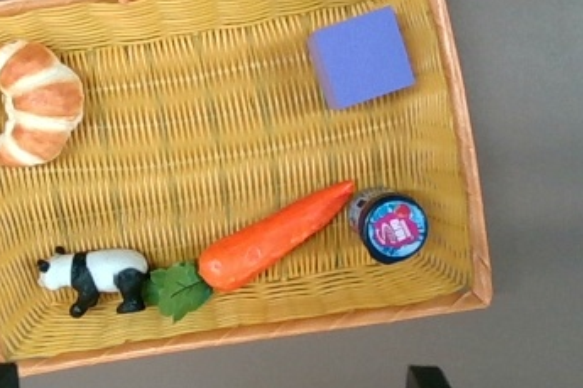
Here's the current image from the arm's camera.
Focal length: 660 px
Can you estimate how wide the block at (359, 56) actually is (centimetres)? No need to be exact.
Just about 7 cm.
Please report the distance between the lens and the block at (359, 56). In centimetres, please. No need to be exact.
Close to 48 cm.
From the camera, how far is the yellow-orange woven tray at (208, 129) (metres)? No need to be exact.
Approximately 0.55 m.
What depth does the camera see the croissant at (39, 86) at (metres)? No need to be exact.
0.50 m.
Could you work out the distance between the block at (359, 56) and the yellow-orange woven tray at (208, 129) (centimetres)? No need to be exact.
Straight line: 14 cm.
